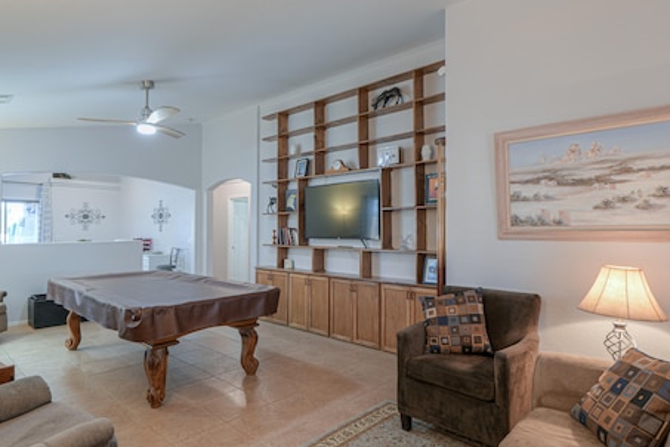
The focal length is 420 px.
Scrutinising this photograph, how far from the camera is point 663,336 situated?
272cm

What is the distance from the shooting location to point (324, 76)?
525 cm

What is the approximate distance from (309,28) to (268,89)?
79.9 inches

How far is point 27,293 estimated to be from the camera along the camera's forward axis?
5690 mm

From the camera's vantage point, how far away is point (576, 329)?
303 centimetres

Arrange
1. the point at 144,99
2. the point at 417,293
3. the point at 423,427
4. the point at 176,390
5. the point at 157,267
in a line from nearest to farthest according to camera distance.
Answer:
1. the point at 423,427
2. the point at 176,390
3. the point at 417,293
4. the point at 144,99
5. the point at 157,267

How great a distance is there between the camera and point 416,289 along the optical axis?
4346mm

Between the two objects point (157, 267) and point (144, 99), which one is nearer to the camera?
point (144, 99)

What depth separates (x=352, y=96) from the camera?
5366mm

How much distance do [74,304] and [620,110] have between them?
453 centimetres

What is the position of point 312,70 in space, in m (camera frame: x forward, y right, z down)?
(4.96, -0.27, -1.80)

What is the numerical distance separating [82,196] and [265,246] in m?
7.00

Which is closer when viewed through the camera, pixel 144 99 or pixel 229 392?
pixel 229 392

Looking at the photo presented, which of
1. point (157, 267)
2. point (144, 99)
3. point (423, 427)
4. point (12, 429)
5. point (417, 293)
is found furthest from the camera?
point (157, 267)

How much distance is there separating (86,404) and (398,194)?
3.62m

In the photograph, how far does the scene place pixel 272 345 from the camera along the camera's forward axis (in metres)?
4.81

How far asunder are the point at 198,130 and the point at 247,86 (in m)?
2.59

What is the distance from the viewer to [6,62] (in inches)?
129

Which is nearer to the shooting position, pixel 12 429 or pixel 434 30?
pixel 12 429

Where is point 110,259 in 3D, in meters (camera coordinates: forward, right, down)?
(6.55, -3.60, 0.58)

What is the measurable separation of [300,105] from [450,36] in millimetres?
2645

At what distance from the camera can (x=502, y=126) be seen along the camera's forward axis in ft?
11.1

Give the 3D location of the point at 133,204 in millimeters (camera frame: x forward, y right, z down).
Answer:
(10851, -5320, -490)
